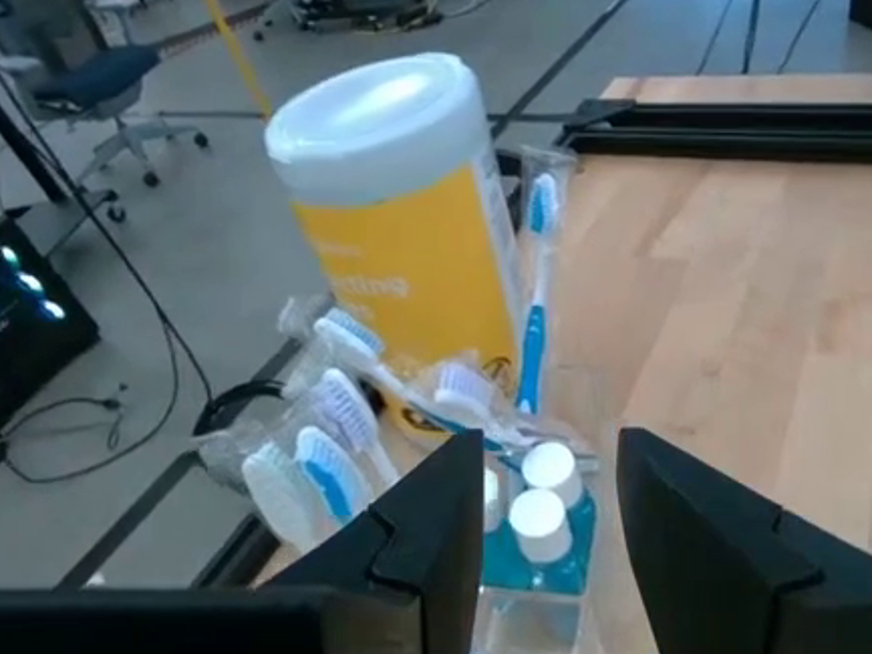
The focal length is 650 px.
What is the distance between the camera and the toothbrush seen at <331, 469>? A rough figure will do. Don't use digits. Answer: twenty centimetres
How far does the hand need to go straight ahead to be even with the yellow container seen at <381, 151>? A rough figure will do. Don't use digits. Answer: nineteen centimetres
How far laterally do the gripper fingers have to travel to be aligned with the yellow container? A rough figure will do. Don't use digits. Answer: left by six centimetres
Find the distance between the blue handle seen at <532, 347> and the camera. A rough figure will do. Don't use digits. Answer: thirty-three centimetres
